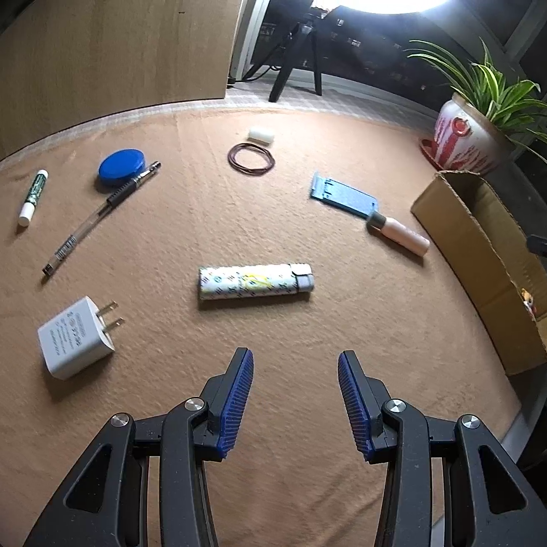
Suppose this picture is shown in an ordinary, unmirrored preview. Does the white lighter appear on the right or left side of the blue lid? Right
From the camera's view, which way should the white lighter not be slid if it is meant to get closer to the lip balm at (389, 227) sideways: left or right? Left
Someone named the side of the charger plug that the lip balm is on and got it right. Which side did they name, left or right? Right
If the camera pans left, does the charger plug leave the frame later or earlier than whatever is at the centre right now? Later
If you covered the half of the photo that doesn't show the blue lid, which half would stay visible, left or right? Left
